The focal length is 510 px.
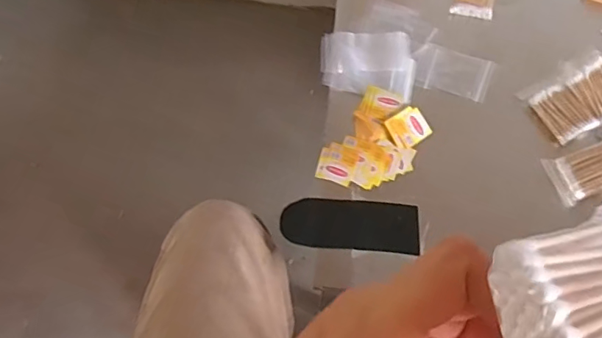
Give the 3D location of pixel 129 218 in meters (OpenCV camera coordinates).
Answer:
(-0.416, 0.120, 1.247)

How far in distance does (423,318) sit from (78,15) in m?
1.731

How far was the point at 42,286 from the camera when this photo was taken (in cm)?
118.4

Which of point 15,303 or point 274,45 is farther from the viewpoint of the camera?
point 274,45

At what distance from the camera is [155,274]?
60.2cm

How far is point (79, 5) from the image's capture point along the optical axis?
1.624 meters

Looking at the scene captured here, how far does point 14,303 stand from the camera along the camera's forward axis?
1.139 m

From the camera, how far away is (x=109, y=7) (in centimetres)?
165.9

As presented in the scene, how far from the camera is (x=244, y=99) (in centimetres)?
138.4

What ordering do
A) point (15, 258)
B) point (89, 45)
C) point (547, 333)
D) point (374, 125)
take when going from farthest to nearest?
point (89, 45), point (15, 258), point (374, 125), point (547, 333)

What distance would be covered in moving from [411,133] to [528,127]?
0.173 meters

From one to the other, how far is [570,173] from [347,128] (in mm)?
282

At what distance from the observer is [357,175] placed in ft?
2.143

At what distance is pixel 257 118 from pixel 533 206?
83.4cm

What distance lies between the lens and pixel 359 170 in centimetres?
65.3

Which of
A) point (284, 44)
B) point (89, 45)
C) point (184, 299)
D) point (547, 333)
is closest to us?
point (547, 333)

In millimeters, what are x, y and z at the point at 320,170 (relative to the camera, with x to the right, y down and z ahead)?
(25, 1, 655)

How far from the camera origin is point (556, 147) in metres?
0.670

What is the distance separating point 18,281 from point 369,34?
3.083 ft

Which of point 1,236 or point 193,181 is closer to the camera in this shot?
point 1,236

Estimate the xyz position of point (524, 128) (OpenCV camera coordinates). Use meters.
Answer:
(0.306, -0.055, 0.705)

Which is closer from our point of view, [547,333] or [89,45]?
[547,333]

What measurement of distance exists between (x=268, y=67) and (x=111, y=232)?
0.568 meters
